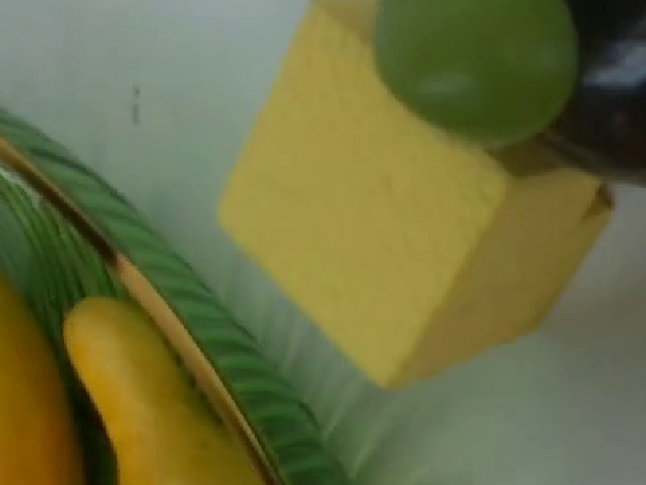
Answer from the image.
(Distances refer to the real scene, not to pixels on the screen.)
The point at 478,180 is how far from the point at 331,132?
2.2 centimetres
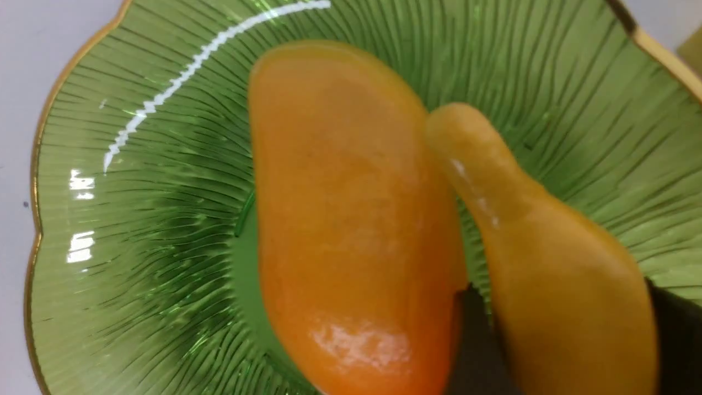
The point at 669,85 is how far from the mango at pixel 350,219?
8.9 centimetres
